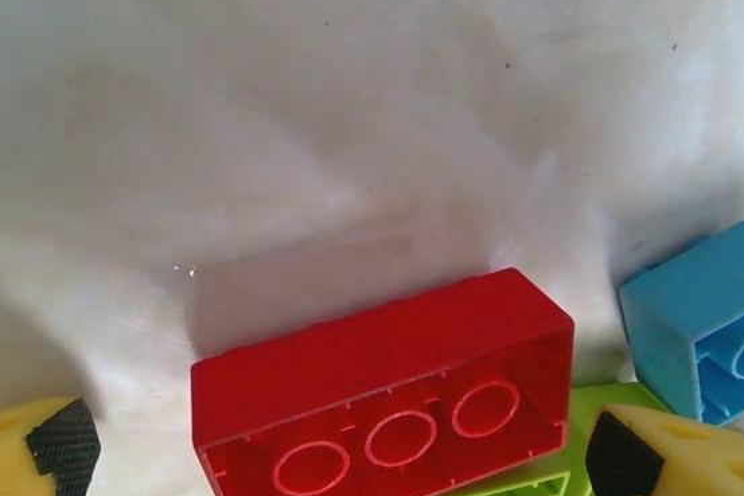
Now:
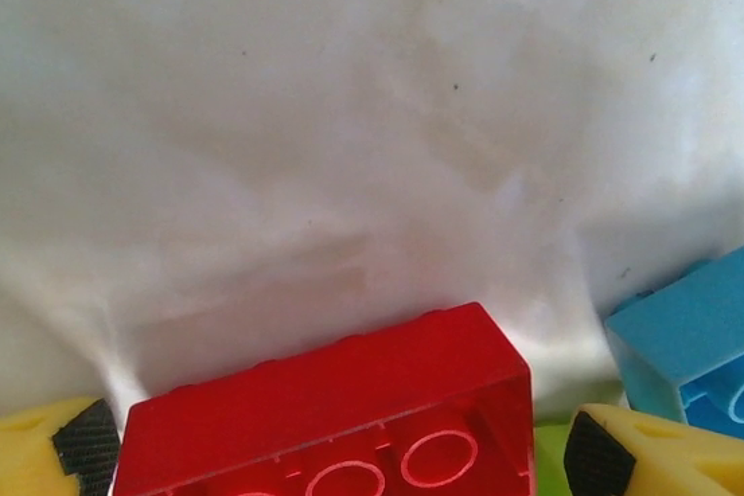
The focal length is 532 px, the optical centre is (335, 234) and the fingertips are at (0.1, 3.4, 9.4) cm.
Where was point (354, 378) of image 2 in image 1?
[409, 334]
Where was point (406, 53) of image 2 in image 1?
[468, 31]
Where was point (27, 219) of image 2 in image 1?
[108, 178]
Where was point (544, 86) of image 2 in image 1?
[582, 68]
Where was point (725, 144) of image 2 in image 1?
[729, 129]
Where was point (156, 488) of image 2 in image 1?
[235, 434]
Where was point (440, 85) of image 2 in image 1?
[494, 63]
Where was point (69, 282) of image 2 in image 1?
[141, 244]
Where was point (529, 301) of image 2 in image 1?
[553, 269]
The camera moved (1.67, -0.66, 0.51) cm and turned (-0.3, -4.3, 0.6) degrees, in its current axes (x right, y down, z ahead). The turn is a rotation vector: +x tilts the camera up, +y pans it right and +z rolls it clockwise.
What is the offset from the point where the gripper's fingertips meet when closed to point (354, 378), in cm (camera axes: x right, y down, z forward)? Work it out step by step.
In image 1: (409, 334)
Lens distortion: small
Corrected for the turn = (409, 334) rotated by (0.3, 4.3, -0.6) degrees = (451, 331)
Shift in x = 451 - 354 = 97 px
Pixels from centre = 451 - 335 = 116 px
Depth = (focal length × move right - pixels from centre × move ahead) / shift = (532 × 1.67 - 116 × 0.51) / 97 = (888.44 - 59.16) / 97 = 829.28 / 97 = 8.5 cm
Right of the camera = (x - centre x) × depth / focal length = (354 - 335) × 8.5 / 532 = 0.3 cm
Down from the camera = (y - centre y) × depth / focal length = (378 - 234) × 8.5 / 532 = 2.3 cm
From the fingertips = (right, down, depth) - fingertips = (0.3, 2.3, 8.5) - (0.1, 3.4, 9.4) = (0.2, -1.1, -0.9) cm
Between the fingers? maybe
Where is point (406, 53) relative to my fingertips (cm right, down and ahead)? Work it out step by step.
In image 1: (468, 31)
Lens distortion: small
Corrected for the turn = (468, 31) rotated by (0.3, 4.3, -0.6) degrees = (509, 22)
Shift in x = 509 - 406 = 103 px
Pixels from centre = 509 - 335 = 174 px
Depth = (focal length × move right - pixels from centre × move ahead) / shift = (532 × 1.67 - 174 × 0.51) / 103 = (888.44 - 88.74) / 103 = 799.7 / 103 = 7.8 cm
Right of the camera = (x - centre x) × depth / focal length = (406 - 335) × 7.8 / 532 = 1.0 cm
Down from the camera = (y - centre y) × depth / focal length = (53 - 234) × 7.8 / 532 = -2.7 cm
From the fingertips = (right, down, depth) - fingertips = (1.0, -2.7, 7.8) - (0.1, 3.4, 9.4) = (0.9, -6.1, -1.6) cm
Between the fingers? no
